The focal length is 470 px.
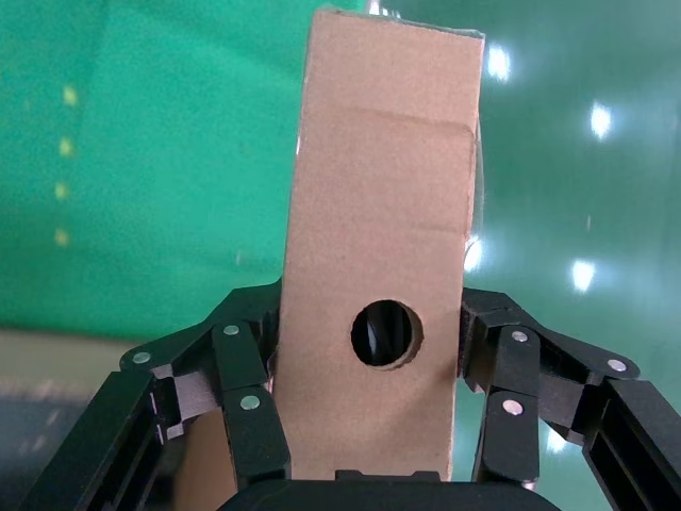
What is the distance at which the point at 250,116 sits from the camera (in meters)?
0.582

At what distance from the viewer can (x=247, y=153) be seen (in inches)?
22.94

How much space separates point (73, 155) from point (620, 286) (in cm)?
94.0

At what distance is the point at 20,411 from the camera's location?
1.645ft

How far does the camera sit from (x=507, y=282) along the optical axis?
0.776 m

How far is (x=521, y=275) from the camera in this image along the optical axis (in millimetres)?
790

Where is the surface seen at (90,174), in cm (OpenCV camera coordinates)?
(-27.4, -8.9, 50.6)

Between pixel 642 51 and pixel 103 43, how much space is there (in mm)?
945

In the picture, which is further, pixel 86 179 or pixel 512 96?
pixel 512 96

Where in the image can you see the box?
(380, 267)

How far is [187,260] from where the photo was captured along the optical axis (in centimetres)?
55.6

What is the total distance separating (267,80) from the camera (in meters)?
0.590

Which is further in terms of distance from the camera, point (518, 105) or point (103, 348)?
point (518, 105)

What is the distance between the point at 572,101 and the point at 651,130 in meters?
0.227

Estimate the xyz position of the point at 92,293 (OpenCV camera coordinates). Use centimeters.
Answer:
(-27.7, 4.2, 51.3)

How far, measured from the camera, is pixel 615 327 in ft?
2.948

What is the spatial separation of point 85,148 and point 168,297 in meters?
0.188
